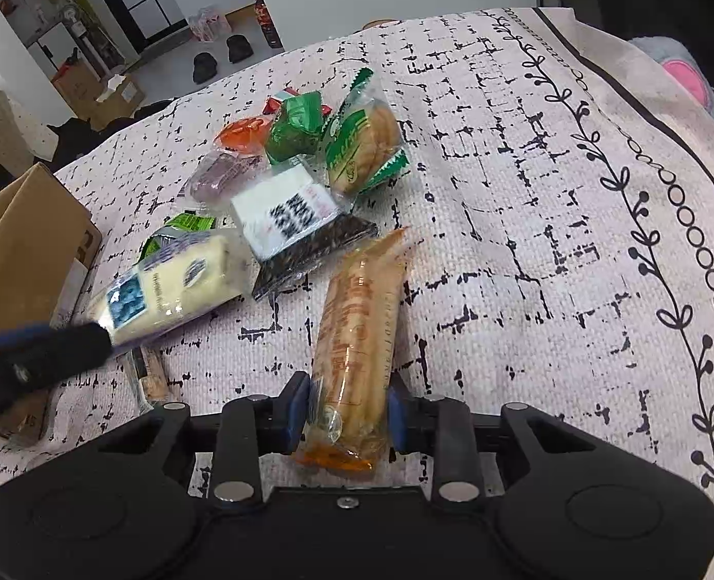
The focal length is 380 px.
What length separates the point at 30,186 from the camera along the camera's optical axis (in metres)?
0.209

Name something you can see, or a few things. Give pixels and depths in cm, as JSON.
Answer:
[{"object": "patterned pink cloth", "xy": [543, 207], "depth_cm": 17.4}, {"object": "long orange snack pack", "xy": [358, 341], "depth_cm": 13.0}, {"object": "black-and-white pack", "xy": [299, 227], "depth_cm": 18.8}, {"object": "orange-topped pack", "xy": [244, 135], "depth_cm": 25.4}, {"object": "green biscuit pack", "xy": [365, 137], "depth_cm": 18.6}]

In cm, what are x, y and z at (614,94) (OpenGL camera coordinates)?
(16.8, 12.6, -18.4)

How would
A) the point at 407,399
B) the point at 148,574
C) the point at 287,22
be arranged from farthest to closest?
the point at 287,22 > the point at 407,399 > the point at 148,574

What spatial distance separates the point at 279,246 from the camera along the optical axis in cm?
18.7

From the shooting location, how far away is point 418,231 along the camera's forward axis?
175 millimetres

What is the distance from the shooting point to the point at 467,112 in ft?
0.726

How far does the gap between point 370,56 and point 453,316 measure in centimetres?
24.9

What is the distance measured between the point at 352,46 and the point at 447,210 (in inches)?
8.64

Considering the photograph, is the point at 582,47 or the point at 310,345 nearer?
the point at 310,345

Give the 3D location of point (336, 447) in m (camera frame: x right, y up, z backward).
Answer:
(-0.006, -0.050, -0.115)

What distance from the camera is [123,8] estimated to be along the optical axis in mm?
1981

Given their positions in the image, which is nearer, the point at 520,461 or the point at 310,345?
the point at 520,461

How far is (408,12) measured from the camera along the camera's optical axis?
3.403 feet

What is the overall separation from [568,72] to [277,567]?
0.292 meters

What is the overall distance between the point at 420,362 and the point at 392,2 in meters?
1.304

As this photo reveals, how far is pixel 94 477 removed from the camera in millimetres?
51

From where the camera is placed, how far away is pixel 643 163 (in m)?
0.155
